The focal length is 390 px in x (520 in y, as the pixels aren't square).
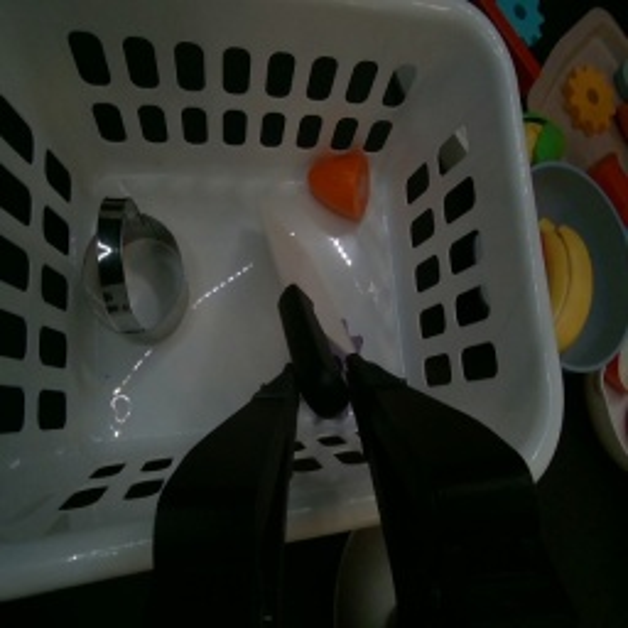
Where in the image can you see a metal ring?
[138, 266]

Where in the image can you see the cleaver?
(307, 266)

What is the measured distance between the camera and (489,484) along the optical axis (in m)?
0.072

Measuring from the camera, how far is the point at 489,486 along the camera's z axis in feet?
0.235

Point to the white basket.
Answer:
(467, 99)

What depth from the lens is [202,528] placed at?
70mm

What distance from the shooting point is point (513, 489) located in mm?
71
